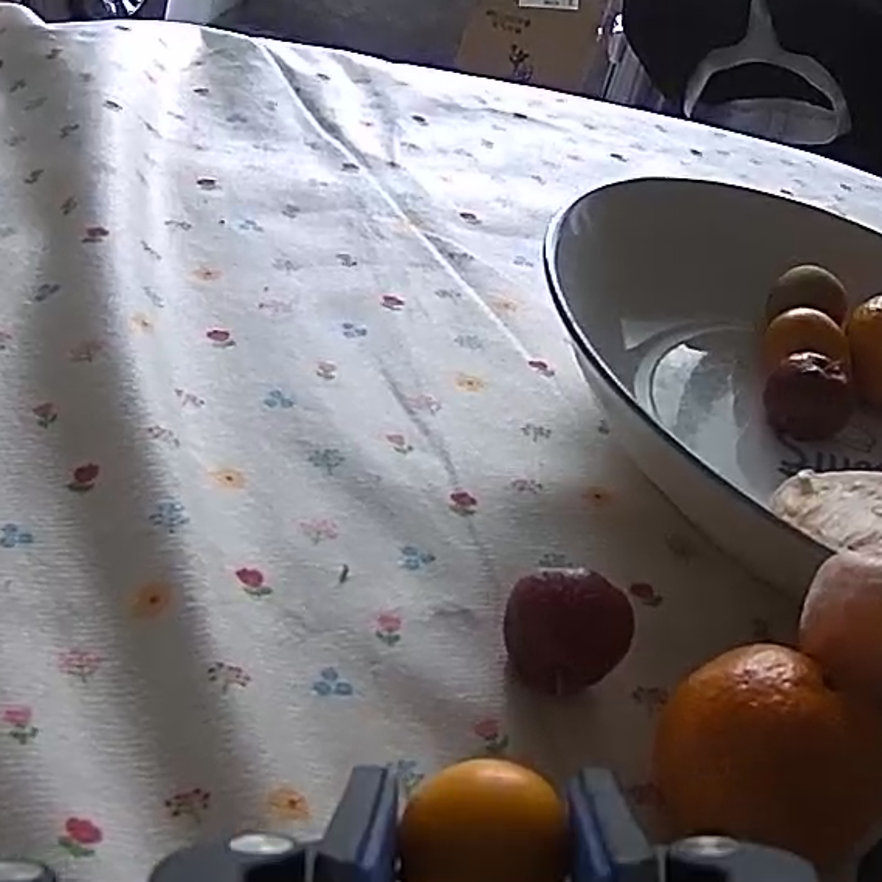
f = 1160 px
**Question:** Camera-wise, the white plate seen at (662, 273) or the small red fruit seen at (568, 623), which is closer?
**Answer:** small red fruit

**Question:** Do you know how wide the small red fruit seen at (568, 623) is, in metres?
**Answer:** 0.026

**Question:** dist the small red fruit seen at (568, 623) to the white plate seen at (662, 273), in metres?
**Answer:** 0.161

